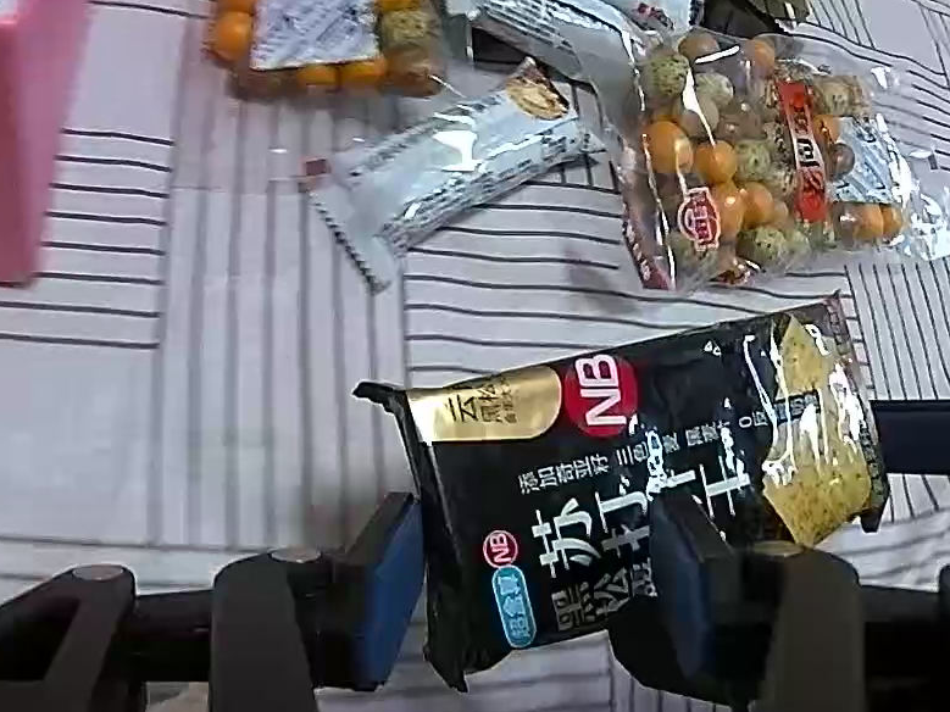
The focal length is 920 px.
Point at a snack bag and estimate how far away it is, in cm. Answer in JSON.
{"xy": [761, 156], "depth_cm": 32.1}
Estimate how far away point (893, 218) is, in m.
0.376
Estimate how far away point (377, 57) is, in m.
0.278
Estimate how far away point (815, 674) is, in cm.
7.5
